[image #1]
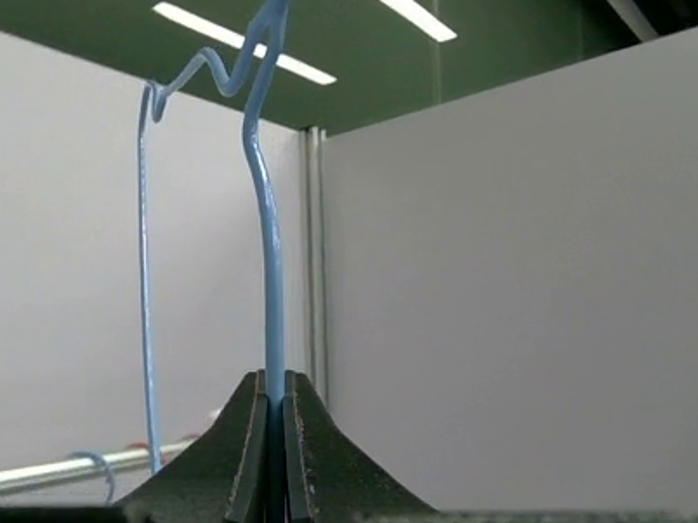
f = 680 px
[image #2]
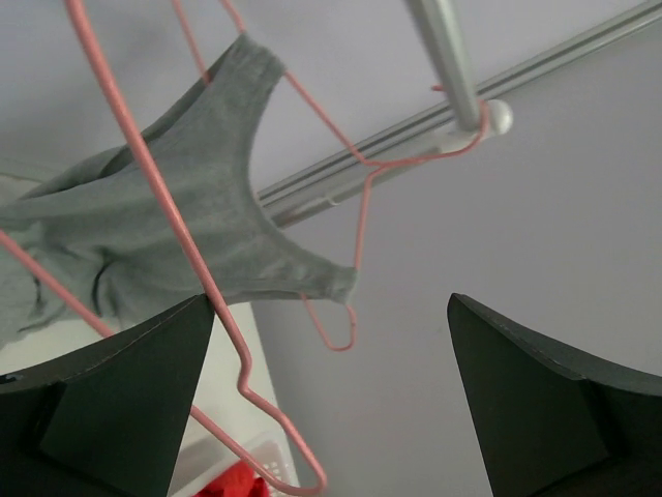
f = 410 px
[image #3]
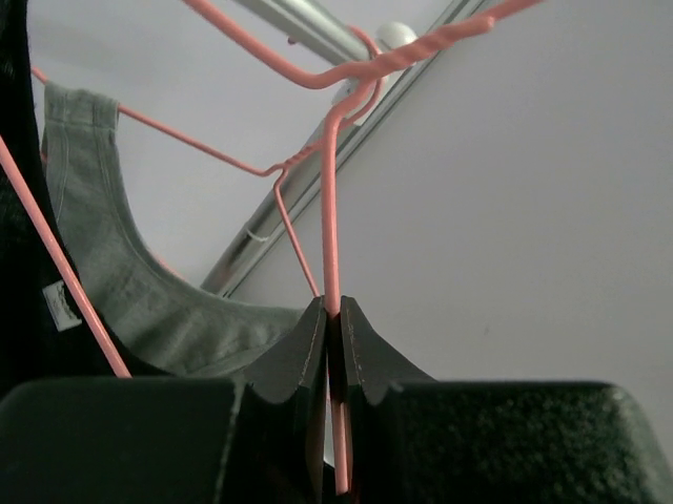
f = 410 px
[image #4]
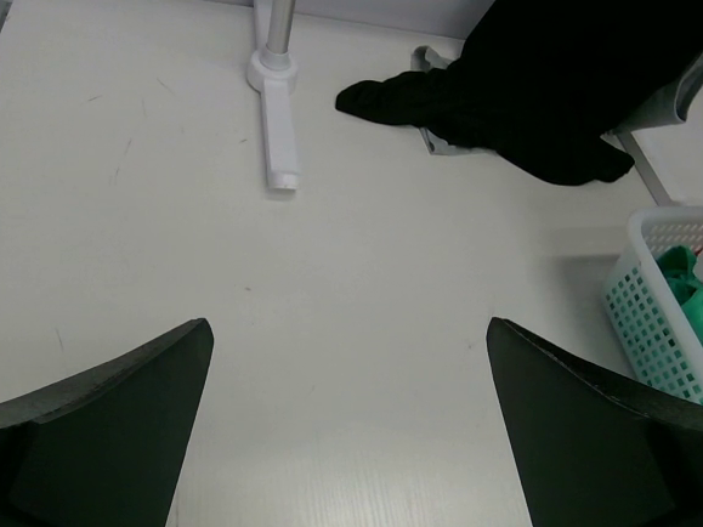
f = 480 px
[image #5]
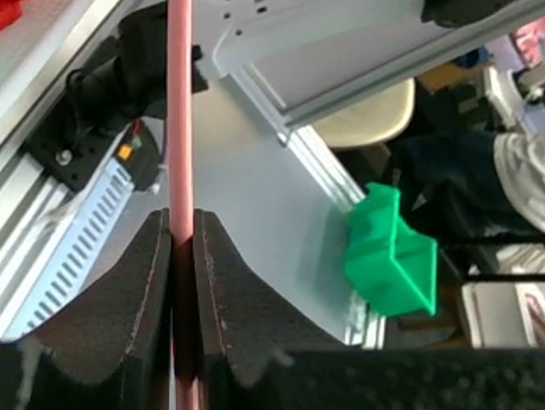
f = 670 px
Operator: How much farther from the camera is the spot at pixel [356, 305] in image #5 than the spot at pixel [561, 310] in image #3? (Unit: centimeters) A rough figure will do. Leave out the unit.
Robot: 41
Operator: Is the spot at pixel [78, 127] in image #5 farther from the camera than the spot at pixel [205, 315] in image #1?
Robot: No.
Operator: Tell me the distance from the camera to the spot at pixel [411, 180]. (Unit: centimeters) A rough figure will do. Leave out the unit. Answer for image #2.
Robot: 77
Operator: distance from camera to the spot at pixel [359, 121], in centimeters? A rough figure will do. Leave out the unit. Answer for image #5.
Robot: 144
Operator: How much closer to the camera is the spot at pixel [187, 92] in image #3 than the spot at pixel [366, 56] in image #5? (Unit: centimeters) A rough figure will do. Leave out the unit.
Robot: 47
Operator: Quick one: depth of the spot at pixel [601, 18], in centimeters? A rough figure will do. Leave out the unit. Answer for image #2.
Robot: 61
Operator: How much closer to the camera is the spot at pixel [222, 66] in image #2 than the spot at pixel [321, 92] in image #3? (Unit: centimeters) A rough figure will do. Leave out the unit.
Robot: 21
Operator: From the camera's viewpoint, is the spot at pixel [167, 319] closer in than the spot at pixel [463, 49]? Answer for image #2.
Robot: Yes.
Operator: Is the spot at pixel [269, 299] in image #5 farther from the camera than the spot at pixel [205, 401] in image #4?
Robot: No.
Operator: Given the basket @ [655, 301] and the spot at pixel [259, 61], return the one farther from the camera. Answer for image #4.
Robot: spot at pixel [259, 61]
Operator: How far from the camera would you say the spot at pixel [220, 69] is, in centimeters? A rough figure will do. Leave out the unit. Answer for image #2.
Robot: 35
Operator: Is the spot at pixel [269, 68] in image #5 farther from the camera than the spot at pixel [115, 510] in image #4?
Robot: Yes.
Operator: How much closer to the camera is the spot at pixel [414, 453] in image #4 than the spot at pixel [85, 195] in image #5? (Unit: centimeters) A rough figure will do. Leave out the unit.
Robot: 22
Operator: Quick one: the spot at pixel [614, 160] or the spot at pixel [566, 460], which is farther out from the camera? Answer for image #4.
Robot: spot at pixel [614, 160]
